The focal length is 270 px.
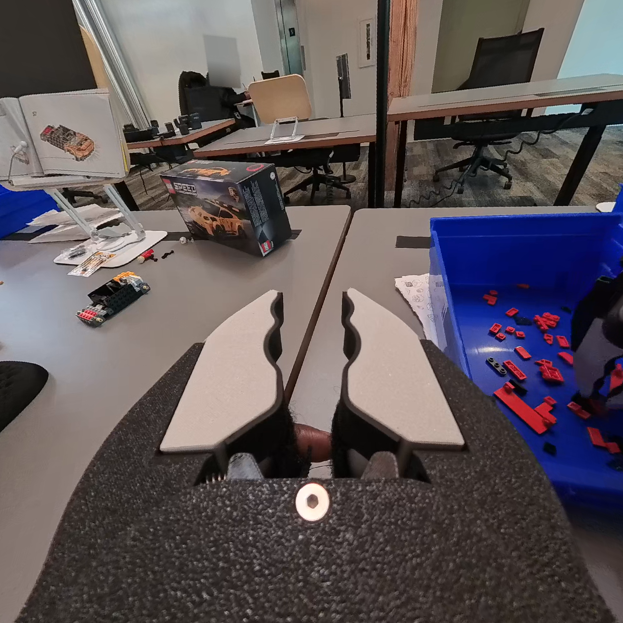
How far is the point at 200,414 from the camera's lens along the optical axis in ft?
0.232

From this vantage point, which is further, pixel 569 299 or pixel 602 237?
pixel 569 299

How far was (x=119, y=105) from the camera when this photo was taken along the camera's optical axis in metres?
4.512

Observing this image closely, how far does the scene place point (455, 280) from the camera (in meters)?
0.409

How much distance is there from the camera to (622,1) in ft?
9.038

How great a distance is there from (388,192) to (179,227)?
2.391 metres

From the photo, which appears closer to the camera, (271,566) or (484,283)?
(271,566)

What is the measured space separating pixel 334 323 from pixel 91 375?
0.332m

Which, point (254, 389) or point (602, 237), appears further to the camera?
point (602, 237)

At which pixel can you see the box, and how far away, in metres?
(230,211), 0.500 metres

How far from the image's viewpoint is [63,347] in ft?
1.357

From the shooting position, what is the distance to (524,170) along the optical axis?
8.683 ft

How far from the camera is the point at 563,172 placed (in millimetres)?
2507

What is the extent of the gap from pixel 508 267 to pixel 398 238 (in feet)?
0.731

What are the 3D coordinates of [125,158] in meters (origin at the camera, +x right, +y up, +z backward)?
(-0.343, 0.283, -0.506)

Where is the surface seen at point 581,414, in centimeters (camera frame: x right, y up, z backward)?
(25.1, -9.5, -25.4)

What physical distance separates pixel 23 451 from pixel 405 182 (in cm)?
317.7

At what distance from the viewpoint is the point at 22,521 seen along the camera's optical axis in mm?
242
